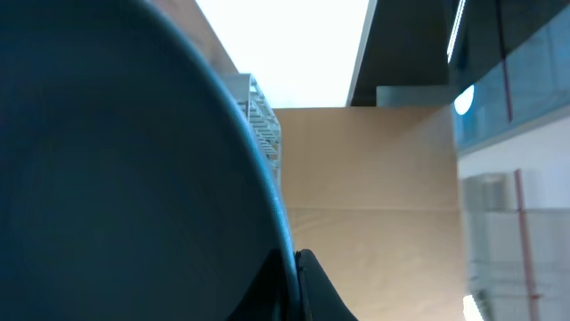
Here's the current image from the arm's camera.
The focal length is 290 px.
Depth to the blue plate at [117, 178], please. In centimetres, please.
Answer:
12.5 cm.
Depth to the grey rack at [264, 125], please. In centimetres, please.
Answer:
88.3 cm.
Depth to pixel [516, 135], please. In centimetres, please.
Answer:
252.9 cm.
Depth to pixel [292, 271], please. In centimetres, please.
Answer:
7.5 cm.
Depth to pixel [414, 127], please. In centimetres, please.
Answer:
114.0 cm.
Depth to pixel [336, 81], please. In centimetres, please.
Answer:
98.9 cm.
